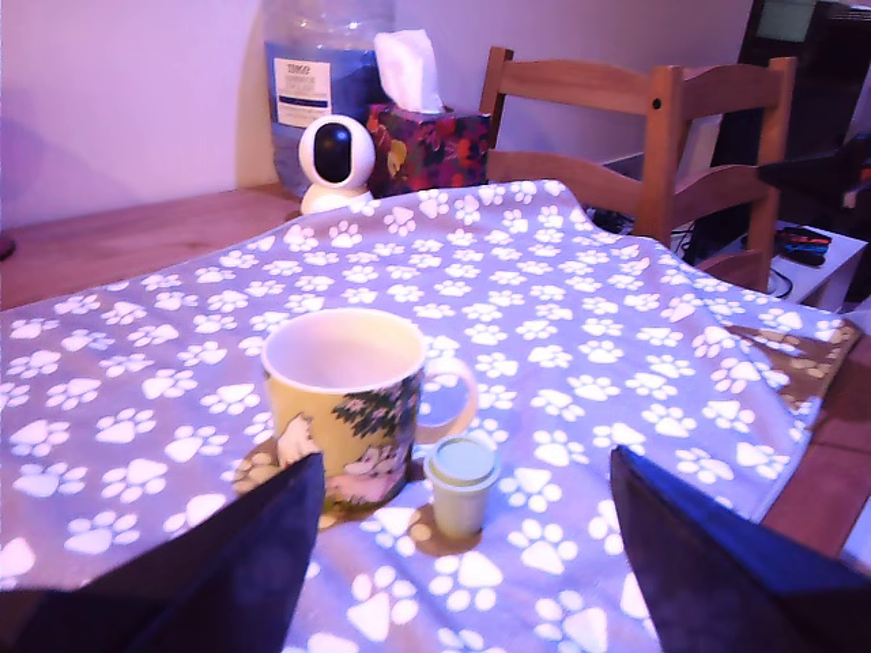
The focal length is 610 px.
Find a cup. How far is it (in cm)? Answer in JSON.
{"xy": [346, 370], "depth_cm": 35.4}
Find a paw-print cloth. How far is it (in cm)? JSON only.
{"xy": [600, 343], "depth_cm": 48.3}
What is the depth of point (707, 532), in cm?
8.9
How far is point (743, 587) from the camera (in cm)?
7.8
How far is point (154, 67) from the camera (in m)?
0.696
